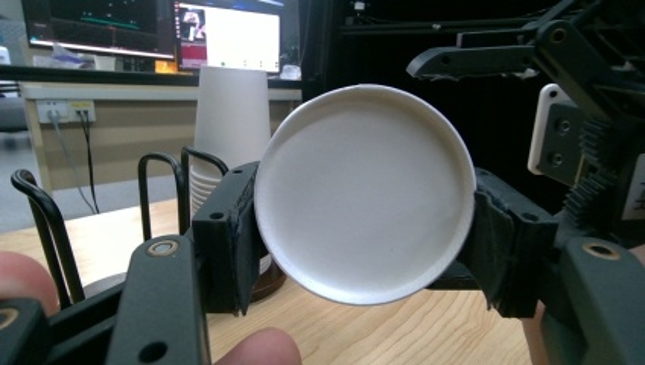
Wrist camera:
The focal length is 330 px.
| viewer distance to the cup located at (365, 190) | 9.1 centimeters. |
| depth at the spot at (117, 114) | 133.6 centimeters. |
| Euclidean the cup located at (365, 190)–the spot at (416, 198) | 1.4 centimeters. |
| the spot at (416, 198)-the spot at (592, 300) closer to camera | The spot at (592, 300). |
